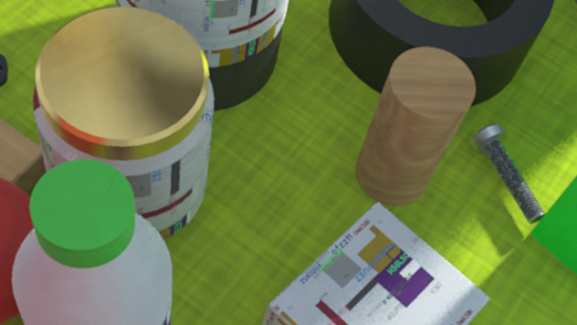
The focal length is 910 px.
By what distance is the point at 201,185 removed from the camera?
43.0cm

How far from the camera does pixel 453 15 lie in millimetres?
540

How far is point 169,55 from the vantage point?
0.382m

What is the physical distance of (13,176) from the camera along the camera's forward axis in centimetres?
42.9

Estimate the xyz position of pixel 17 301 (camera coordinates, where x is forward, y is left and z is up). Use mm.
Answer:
(298, 89, -46)

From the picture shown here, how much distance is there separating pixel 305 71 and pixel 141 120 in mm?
160

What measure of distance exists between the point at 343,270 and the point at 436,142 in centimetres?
7.2

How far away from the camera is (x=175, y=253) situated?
1.444ft

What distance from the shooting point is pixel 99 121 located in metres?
0.361

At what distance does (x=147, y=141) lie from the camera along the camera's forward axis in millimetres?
361

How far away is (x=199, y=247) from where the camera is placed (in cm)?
44.3

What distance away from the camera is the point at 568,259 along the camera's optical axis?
1.505 feet

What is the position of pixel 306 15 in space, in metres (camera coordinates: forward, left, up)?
(0.526, -0.010, 0.085)

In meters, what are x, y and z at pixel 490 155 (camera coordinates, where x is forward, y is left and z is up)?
(0.481, -0.106, 0.004)
